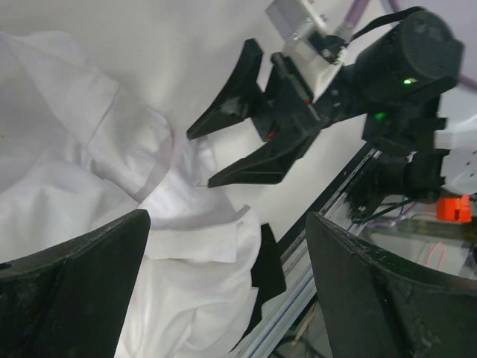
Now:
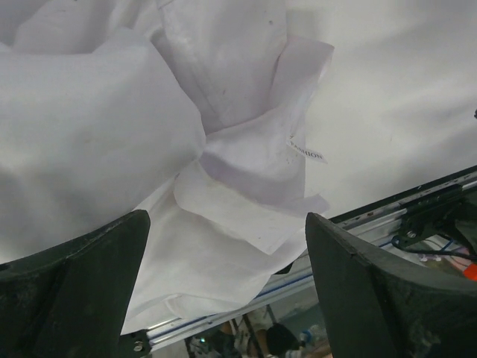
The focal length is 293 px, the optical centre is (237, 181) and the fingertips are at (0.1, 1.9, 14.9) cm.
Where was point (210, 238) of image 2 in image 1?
[185, 267]
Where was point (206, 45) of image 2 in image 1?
[117, 155]
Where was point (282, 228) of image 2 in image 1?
[225, 238]
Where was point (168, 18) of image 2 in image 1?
[91, 151]
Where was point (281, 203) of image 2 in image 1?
[215, 222]
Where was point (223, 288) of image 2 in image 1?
[209, 293]
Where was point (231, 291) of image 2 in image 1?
[216, 293]
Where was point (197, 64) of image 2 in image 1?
[117, 166]
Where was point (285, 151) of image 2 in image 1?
[196, 191]
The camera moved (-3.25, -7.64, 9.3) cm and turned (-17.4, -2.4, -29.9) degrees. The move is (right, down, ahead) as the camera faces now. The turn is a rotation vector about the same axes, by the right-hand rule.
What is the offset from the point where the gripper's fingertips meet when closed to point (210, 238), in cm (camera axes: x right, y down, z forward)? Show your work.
In image 1: (185, 267)
Lens distortion: small
Corrected for the turn = (185, 267) rotated by (17.4, 2.4, 29.9) degrees = (186, 147)
Shift in y = 147 - 238 = -91 px
Pixels from centre = 147 - 181 = -34 px
Depth = (focal length * move down - pixels from centre * move ahead) / shift = (293 * (-7.64) - (-34) * 9.3) / (-91) = (-2238.52 - (-316.2)) / (-91) = -1922.32 / (-91) = 21.1 cm
Right of the camera = (x - centre x) * depth / focal length = (210 - 237) * 21.1 / 293 = -1.9 cm
Down from the camera = (y - centre y) * depth / focal length = (238 - 181) * 21.1 / 293 = 4.1 cm
Offset = (right, down, depth) - fingertips = (-1.9, 4.1, 21.1) - (0.1, 1.9, 14.9) = (-2.0, 2.2, 6.2) cm
If I closed now, would that point be between the fingertips? no
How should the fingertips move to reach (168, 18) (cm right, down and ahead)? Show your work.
In image 1: (91, 151)
Lens distortion: too large to triangulate
Depth by eye ≈ 14.6 cm
Right of the camera = (x - centre x) * depth / focal length = (168 - 237) * 14.6 / 293 = -3.4 cm
Down from the camera = (y - centre y) * depth / focal length = (18 - 181) * 14.6 / 293 = -8.1 cm
Offset = (right, down, depth) - fingertips = (-3.4, -8.1, 14.6) - (0.1, 1.9, 14.9) = (-3.5, -10.0, -0.3) cm
If I closed now, would that point be between the fingertips? no
